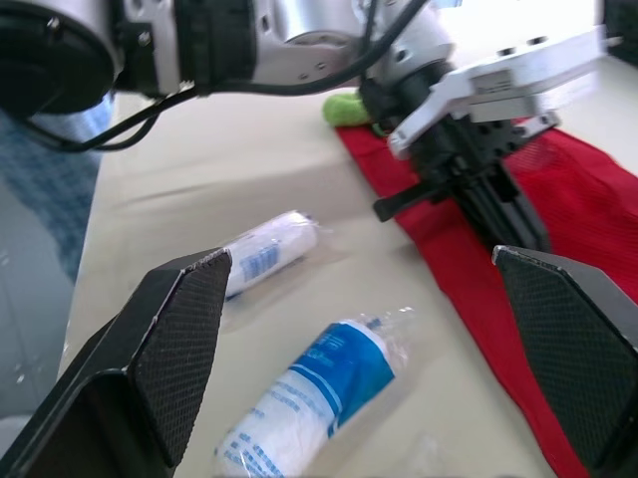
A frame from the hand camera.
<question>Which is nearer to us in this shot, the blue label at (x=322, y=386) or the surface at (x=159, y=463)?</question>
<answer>Pretty sure it's the surface at (x=159, y=463).</answer>
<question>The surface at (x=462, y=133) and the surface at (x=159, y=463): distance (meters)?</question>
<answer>Around 0.200 meters.</answer>
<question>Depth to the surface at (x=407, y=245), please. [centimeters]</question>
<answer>Roughly 25.2 centimeters from the viewpoint.</answer>
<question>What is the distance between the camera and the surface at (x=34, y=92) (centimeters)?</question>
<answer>Maybe 18.7 centimeters.</answer>
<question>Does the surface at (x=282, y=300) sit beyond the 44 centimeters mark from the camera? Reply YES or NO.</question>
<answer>NO</answer>
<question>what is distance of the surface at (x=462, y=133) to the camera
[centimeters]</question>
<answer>Around 20.7 centimeters.</answer>
